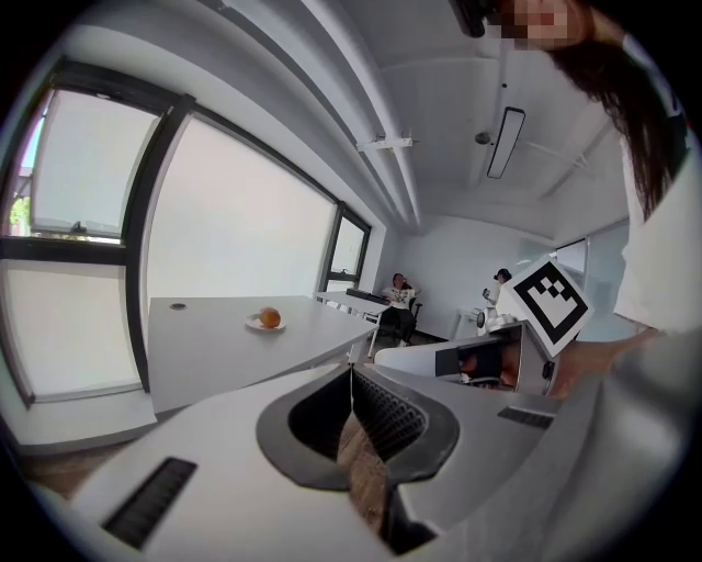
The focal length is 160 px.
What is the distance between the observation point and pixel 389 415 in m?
0.068

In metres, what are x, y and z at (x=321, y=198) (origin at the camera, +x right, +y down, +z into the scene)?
(-0.312, -0.894, 1.667)

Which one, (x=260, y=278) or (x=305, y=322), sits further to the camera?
(x=260, y=278)

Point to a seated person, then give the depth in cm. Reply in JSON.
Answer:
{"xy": [397, 294], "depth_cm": 261.2}

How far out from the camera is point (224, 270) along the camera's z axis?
97.9 cm

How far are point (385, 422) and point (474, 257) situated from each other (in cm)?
355.0

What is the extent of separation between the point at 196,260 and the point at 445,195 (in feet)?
13.171

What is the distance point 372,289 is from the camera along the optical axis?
2576mm

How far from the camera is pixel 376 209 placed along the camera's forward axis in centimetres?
207.5

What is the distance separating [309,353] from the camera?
453 millimetres

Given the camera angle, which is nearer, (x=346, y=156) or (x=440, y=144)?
(x=346, y=156)

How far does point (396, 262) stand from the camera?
11.028ft

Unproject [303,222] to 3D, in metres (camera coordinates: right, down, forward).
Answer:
(-0.462, -0.569, 1.527)

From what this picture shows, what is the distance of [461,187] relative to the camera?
282.2cm

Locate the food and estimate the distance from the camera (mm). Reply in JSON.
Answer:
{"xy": [269, 318], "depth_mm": 526}

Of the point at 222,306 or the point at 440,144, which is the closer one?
the point at 222,306

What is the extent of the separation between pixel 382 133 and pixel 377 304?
1615 millimetres

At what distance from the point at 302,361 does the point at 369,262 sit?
2.305 m

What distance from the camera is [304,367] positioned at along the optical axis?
0.410 metres
